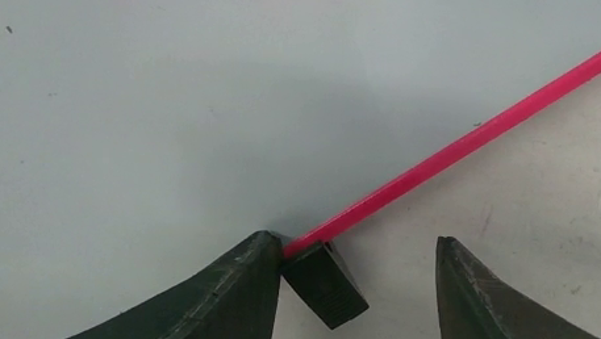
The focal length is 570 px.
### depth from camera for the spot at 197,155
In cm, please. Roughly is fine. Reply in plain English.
18 cm or so.

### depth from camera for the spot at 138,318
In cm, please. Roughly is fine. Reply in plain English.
9 cm or so.

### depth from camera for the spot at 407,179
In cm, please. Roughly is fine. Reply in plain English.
17 cm or so.

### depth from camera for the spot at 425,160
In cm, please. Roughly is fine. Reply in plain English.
17 cm or so.

